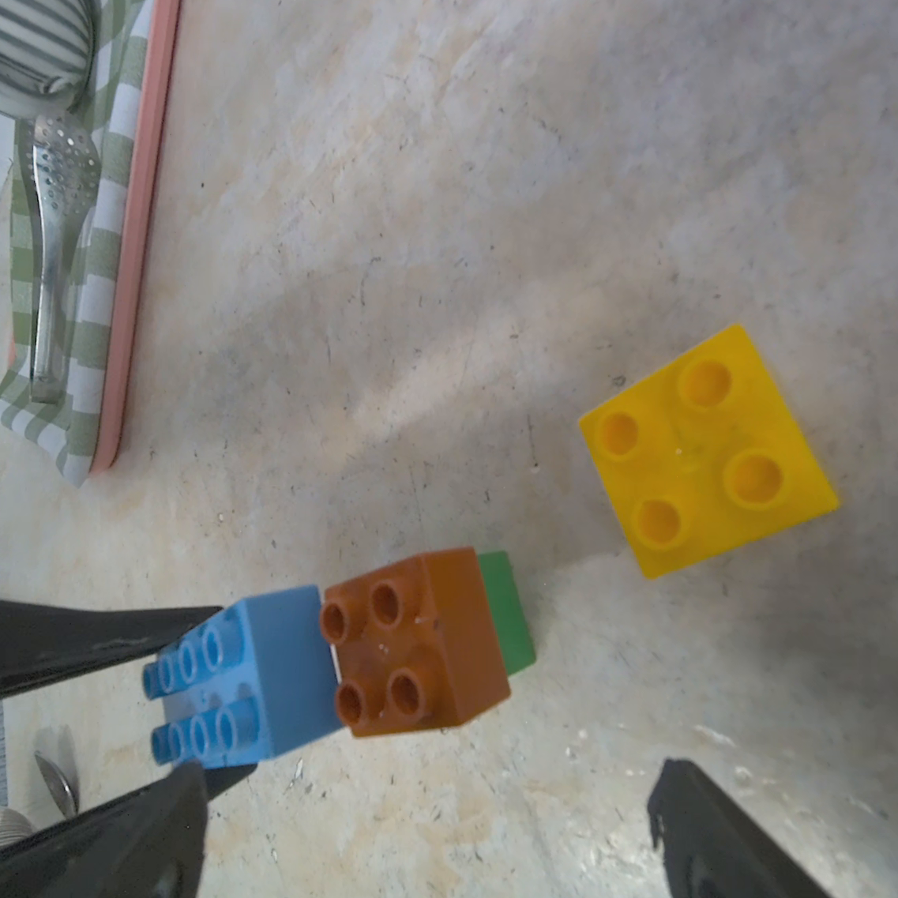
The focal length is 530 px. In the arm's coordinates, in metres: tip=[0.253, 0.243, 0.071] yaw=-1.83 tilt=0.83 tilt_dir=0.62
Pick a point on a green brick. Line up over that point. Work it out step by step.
Green brick: at (519, 655)
Spot straight below the gripper: (587, 681)
Error right in the image: about -0.016 m
Error up in the image: about 0.005 m
Image right, in the arm's axes = (cos(yaw), sin(yaw)) = (cos(-1.83), sin(-1.83)) = (-0.256, -0.967)
Image up, in the arm's axes = (-sin(yaw), cos(yaw)) = (0.967, -0.256)
Move = error right * image right + error up * image up = -0.016 * (-0.256, -0.967) + 0.005 * (0.967, -0.256) = (0.009, 0.014) m
Goal = tip + move = (0.253, 0.243) + (0.009, 0.014) = (0.262, 0.257) m
Length of the move = sqrt(0.009^2 + 0.014^2) = 0.017 m
Lined up before the move (within 0.02 m)? 0.017 < 0.02, so yes
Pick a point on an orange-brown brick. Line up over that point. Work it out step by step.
Orange-brown brick: at (408, 625)
Spot straight below the gripper: (587, 681)
Error right in the image: about -0.010 m
Error up in the image: about 0.022 m
Image right, in the arm's axes = (cos(yaw), sin(yaw)) = (cos(-1.83), sin(-1.83)) = (-0.256, -0.967)
Image up, in the arm's axes = (-sin(yaw), cos(yaw)) = (0.967, -0.256)
Move = error right * image right + error up * image up = -0.010 * (-0.256, -0.967) + 0.022 * (0.967, -0.256) = (0.024, 0.004) m
Goal = tip + move = (0.253, 0.243) + (0.024, 0.004) = (0.277, 0.247) m
Length of the move = sqrt(0.024^2 + 0.004^2) = 0.024 m
Lined up before the move (within 0.02 m)? 0.024 >= 0.02, so no
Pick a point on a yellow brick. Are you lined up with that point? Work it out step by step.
Yellow brick: at (713, 477)
Spot straight below the gripper: (587, 681)
Error right in the image: about 0.040 m
Error up in the image: about 0.050 m
Image right, in the arm's axes = (cos(yaw), sin(yaw)) = (cos(-1.83), sin(-1.83)) = (-0.256, -0.967)
Image up, in the arm's axes = (-sin(yaw), cos(yaw)) = (0.967, -0.256)
Move = error right * image right + error up * image up = 0.040 * (-0.256, -0.967) + 0.050 * (0.967, -0.256) = (0.038, -0.051) m
Goal = tip + move = (0.253, 0.243) + (0.038, -0.051) = (0.291, 0.192) m
Length of the move = sqrt(0.038^2 + (-0.051)^2) = 0.064 m
Lined up (within 0.02 m)? 0.064 >= 0.02, so no
